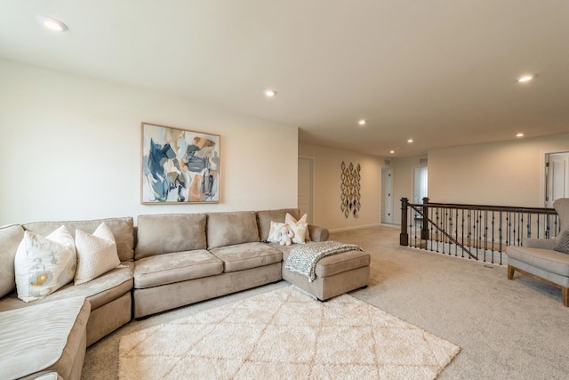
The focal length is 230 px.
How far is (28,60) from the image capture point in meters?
2.24

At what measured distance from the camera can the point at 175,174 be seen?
120 inches

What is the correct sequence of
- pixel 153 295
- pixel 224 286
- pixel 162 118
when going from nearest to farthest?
pixel 153 295 → pixel 224 286 → pixel 162 118

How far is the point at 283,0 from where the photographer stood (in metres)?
1.50

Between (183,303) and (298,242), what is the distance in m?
1.59

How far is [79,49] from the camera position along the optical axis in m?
2.06

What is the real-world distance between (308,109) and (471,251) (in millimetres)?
4298

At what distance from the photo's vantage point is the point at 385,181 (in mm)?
8312

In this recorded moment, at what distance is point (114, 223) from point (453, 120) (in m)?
5.11

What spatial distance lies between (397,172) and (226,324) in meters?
7.79

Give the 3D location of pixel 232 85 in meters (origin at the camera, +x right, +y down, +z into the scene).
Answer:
(-0.61, -1.22, 2.73)

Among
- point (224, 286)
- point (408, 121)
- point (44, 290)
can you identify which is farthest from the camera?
point (408, 121)

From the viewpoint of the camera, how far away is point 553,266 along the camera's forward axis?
7.88 feet

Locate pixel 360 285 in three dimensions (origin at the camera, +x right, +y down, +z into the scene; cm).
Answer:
(87, 109, 267)

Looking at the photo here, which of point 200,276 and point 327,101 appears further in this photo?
point 327,101

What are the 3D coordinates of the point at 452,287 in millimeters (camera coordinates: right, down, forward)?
(2018, 1167, 2805)

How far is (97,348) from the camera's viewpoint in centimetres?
171

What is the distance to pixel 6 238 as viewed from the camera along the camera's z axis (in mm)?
1752

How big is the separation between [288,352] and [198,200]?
2.24 meters

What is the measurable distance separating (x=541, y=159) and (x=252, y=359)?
679 centimetres

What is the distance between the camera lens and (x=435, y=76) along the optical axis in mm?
2455

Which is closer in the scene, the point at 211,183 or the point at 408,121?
the point at 211,183

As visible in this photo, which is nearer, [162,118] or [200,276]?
[200,276]
